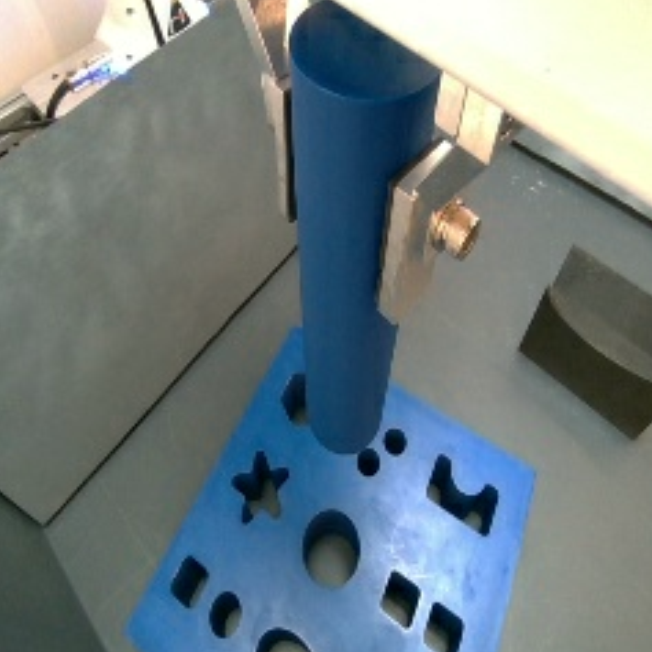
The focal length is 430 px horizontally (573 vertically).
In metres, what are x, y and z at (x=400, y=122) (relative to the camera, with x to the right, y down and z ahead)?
(0.020, -0.040, 0.114)

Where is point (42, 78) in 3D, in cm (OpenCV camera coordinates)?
(-44.7, -29.3, 67.1)

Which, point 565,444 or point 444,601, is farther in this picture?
point 565,444

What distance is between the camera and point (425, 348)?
0.45 metres

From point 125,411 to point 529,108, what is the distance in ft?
1.37

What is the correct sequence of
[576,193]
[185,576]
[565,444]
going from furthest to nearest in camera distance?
[576,193] → [565,444] → [185,576]

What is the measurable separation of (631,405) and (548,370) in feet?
0.23

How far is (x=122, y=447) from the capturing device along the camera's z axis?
1.345ft

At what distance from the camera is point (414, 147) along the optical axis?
0.12 m

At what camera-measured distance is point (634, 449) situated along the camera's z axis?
396 millimetres

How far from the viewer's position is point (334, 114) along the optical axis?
11.3 centimetres

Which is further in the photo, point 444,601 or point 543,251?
point 543,251

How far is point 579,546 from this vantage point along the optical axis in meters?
0.36

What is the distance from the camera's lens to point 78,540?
0.37m

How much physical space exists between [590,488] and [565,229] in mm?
245

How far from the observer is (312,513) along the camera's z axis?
1.078 feet

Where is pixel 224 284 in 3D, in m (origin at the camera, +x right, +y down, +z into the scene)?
(-0.109, -0.033, 0.461)

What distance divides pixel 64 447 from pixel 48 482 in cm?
2.6

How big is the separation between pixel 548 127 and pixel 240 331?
420 mm

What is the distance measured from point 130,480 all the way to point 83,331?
0.363ft

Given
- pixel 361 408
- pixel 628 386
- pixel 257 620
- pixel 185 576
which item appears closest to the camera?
pixel 361 408

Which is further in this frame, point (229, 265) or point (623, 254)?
point (623, 254)

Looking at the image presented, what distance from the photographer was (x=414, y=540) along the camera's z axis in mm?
318
